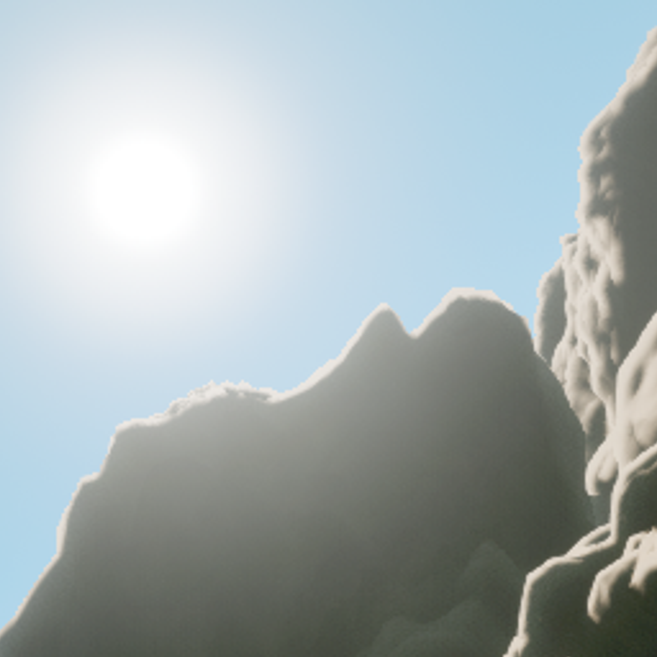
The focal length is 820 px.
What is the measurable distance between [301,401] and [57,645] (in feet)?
62.4

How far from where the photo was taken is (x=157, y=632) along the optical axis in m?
38.5

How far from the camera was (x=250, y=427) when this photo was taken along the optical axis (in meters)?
45.2

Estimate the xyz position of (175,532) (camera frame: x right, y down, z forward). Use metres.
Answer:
(-7.79, 10.39, 40.05)

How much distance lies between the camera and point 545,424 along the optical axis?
47.8 m

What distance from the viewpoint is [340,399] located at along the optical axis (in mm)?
46608

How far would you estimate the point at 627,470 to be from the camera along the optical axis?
53.1 ft

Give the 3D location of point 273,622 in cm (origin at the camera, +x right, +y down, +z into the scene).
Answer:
(-279, 1471, 3959)

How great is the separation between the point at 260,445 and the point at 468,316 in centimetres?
1365

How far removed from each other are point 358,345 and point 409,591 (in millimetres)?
14638

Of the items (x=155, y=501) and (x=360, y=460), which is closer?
(x=155, y=501)

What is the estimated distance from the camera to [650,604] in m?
13.3

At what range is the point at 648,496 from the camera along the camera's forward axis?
15808 mm

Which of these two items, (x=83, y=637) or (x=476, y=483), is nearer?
(x=83, y=637)

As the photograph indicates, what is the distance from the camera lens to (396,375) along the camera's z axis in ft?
156

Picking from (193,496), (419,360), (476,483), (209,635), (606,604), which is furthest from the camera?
(419,360)

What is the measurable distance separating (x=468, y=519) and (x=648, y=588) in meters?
31.3

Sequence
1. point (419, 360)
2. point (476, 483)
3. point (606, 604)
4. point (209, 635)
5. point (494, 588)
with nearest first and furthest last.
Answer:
1. point (606, 604)
2. point (494, 588)
3. point (209, 635)
4. point (476, 483)
5. point (419, 360)

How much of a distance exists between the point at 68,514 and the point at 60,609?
5321 millimetres

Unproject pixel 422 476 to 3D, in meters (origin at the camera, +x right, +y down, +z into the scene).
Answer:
(4.74, 8.18, 45.49)

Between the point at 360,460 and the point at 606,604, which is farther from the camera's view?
the point at 360,460

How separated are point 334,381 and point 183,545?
13399mm

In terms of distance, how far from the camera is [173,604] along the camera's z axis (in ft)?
128
